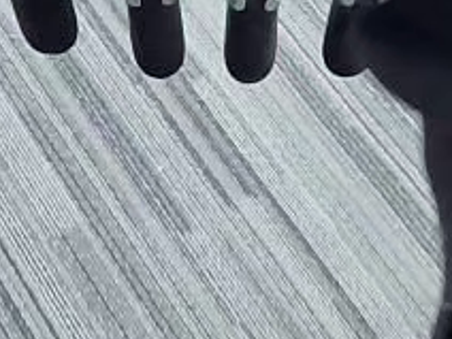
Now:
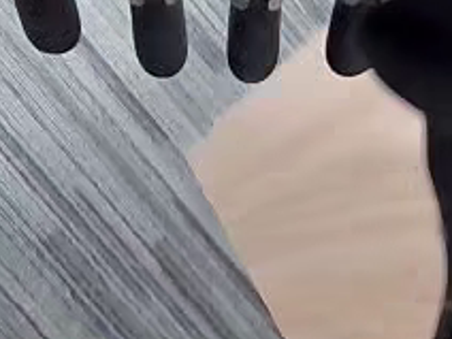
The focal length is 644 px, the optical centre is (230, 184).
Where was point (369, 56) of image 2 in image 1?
on the gripper
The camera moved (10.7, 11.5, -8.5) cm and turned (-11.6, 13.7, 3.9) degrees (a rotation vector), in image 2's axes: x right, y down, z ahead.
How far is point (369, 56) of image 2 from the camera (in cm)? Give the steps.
Match in image 1: it moves with the camera, so can't triangulate
Depth ≈ 6.1 cm
